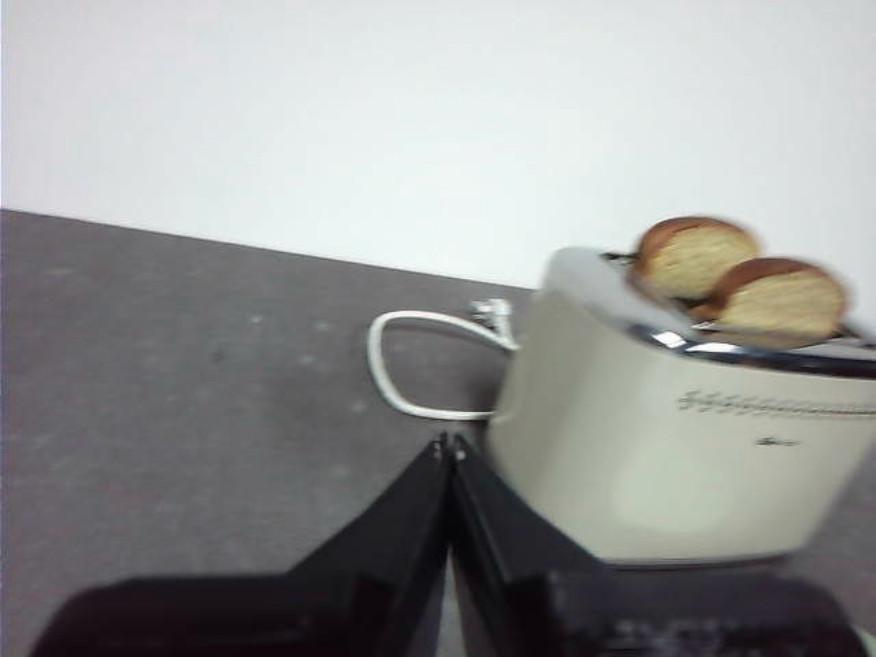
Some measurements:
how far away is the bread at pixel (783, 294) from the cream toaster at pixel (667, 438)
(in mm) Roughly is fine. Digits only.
112
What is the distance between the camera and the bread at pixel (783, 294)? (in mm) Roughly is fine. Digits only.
373
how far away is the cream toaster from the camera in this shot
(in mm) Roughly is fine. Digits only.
361
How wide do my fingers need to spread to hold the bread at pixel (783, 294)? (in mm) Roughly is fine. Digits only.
45
